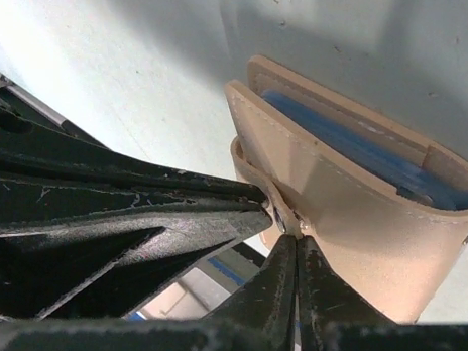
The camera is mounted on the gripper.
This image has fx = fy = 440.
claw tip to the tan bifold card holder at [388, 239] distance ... 1.6 inches.
